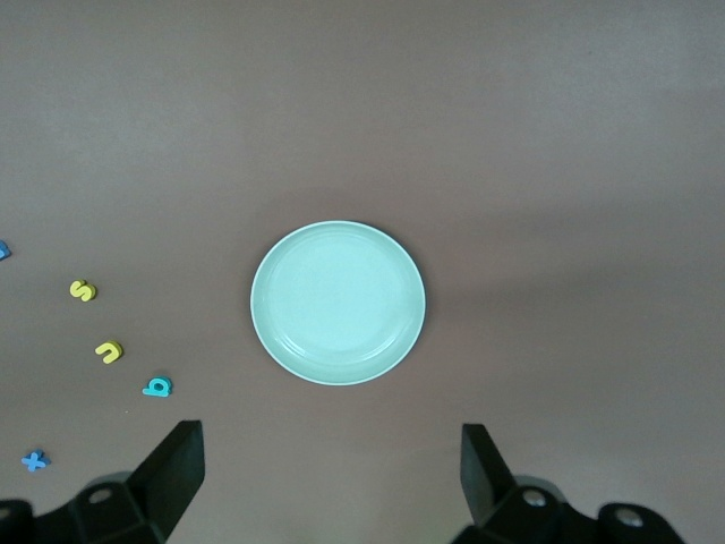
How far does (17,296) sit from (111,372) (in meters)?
0.139

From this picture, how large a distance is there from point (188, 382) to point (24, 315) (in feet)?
0.683

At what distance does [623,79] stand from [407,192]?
0.259 m

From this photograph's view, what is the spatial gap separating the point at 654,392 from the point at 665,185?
267mm

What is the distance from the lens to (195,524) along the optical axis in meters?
0.609

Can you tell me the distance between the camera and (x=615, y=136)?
1.573ft

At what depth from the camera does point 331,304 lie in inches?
20.57

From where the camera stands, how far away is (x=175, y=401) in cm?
55.6

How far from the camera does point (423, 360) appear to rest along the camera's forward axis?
0.547 m

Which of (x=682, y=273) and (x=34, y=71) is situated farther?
(x=682, y=273)

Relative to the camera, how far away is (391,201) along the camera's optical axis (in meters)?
0.494

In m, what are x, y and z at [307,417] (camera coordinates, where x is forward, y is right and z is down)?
(0.566, -0.075, 0.186)

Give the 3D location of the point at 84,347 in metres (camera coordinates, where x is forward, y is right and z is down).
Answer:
(0.534, -0.345, 0.090)

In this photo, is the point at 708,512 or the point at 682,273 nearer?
the point at 682,273

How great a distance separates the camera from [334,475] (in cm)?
59.0

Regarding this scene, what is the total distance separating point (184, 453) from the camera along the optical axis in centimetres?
13.3

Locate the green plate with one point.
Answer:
(337, 303)

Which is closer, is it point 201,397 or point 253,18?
point 253,18
